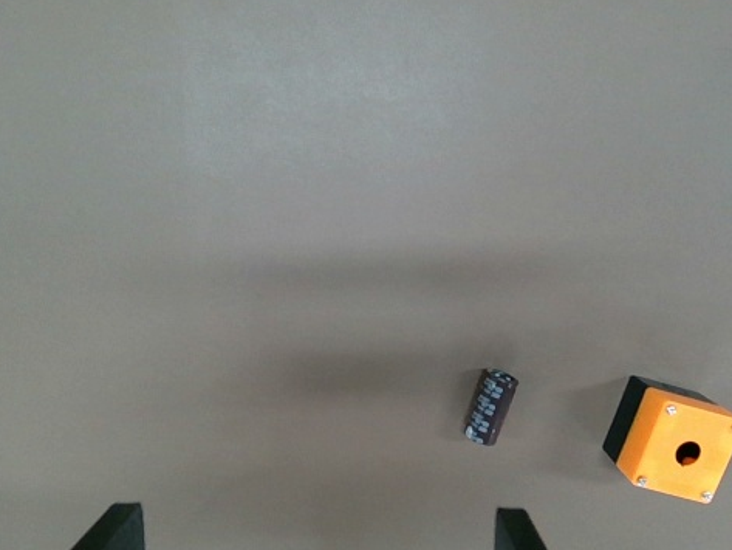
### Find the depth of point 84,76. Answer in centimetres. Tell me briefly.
Around 48.1 centimeters.

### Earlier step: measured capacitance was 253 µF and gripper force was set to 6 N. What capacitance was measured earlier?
The measured capacitance was 253 µF.

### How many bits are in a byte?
Eight bits

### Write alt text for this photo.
A gripper's view of a dark cylinder and an orange and black box on a grey surface.

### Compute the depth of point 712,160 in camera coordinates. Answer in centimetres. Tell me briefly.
Its depth is about 50.4 centimeters.

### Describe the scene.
A plain grey surface is mostly empty, with soft shadows across it. Towards the lower right lie a small dark cylinder with pale markings and an orange and black box with a round hole. Two dark gripper fingertips show at the bottom edge.

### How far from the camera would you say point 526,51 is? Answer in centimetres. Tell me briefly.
The depth is 48.6 centimeters.

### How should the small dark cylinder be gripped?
Close the jaws gently across its sides, since it lies on its side and could roll.

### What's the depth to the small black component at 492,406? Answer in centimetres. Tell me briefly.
Maybe 51.3 centimeters.

